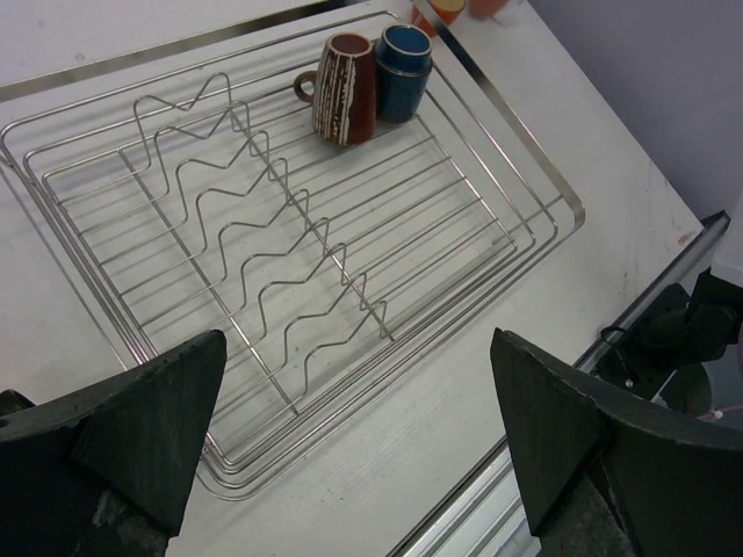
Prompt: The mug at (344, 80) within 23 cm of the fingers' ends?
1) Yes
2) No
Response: 2) No

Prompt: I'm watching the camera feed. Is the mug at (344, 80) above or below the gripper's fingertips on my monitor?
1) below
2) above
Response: 2) above

